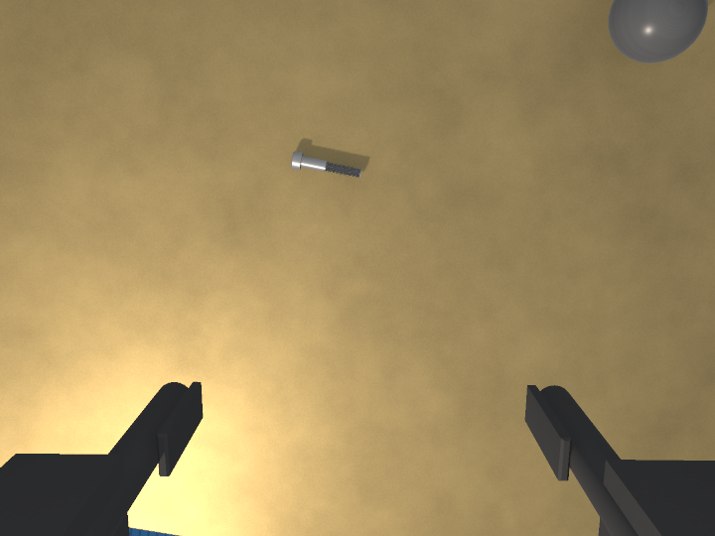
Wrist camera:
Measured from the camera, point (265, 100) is 12.8 in away.
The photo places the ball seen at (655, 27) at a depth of 11.0 in.
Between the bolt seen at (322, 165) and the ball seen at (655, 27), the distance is 6.7 in.
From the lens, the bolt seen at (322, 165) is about 12.8 in away.
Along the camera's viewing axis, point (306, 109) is 12.9 in out.
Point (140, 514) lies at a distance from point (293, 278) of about 6.9 in.
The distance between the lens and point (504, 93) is 12.8 in.
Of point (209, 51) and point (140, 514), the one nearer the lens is point (209, 51).
